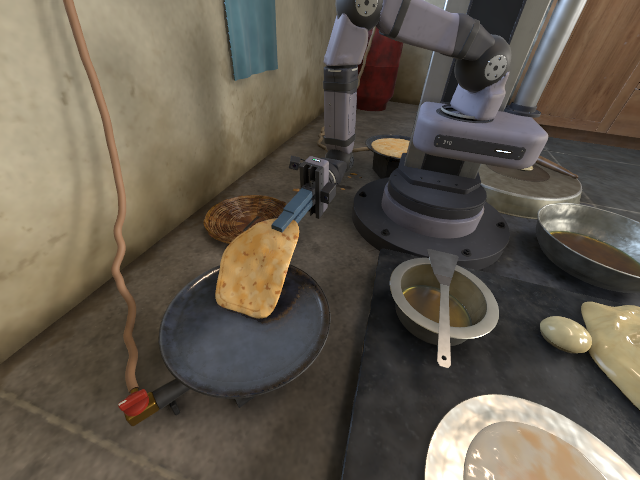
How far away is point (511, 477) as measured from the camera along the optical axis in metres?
0.377

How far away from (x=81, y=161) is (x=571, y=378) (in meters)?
0.973

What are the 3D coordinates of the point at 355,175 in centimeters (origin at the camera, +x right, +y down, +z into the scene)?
(14.7, -26.8, 120.4)

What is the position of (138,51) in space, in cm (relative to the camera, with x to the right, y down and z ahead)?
(-38.5, -40.0, 61.5)

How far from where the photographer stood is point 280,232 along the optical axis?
547 mm

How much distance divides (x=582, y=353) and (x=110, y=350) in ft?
2.880

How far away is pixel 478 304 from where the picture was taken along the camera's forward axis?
0.551 m

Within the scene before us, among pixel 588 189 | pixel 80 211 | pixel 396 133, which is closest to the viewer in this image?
pixel 80 211

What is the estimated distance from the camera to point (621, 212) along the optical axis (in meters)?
1.094

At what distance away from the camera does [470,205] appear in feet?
2.553

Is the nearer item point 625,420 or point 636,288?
point 625,420

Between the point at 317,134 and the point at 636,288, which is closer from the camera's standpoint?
the point at 636,288

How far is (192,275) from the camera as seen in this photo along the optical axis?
70.5cm

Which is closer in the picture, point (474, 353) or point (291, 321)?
point (291, 321)

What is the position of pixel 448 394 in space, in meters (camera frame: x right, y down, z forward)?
(0.205, 0.246, 0.462)

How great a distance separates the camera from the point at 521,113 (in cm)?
72.3

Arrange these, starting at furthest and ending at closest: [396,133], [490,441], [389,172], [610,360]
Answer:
[396,133] → [389,172] → [610,360] → [490,441]

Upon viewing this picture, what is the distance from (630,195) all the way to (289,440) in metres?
1.630

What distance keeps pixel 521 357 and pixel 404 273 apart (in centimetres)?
24.9

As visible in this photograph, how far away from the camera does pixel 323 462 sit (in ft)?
1.404

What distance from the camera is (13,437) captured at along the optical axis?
1.406 ft

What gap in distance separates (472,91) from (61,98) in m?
0.811

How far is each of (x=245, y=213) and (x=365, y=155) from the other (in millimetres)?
723
